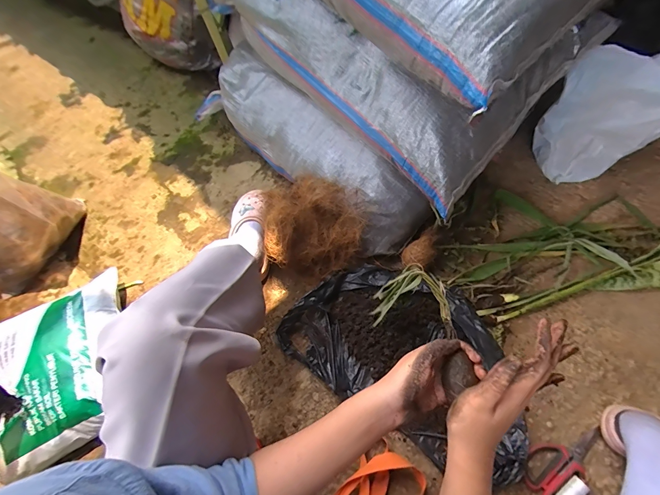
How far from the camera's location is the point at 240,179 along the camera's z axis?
3.120 ft

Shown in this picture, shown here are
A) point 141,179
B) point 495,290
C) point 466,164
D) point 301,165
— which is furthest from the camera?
point 141,179

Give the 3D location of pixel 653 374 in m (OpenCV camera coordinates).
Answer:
(0.637, 0.250, 0.608)

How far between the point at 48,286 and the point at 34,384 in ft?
1.03

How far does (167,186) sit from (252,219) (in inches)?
14.68

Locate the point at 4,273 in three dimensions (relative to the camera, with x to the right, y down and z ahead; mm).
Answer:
(-768, 61, 729)

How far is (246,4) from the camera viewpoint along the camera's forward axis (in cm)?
71.6

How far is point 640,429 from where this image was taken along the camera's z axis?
50.0cm

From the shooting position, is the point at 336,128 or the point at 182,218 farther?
the point at 182,218

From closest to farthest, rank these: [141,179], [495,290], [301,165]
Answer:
1. [495,290]
2. [301,165]
3. [141,179]

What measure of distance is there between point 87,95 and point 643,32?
5.310ft

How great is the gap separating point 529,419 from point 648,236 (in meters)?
0.53

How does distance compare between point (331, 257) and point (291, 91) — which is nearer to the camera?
point (331, 257)

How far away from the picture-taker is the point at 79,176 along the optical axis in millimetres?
952

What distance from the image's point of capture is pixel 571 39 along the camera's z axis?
59.4cm

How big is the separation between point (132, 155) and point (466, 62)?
1.02m

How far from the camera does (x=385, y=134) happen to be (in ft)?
2.03

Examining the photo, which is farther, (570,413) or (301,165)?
(301,165)

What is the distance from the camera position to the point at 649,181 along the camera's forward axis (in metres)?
0.82

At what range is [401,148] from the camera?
602mm

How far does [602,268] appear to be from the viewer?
698 millimetres

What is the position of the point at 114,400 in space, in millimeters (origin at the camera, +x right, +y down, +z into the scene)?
(-209, 149, 300)

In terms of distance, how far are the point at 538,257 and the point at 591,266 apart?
0.11 meters
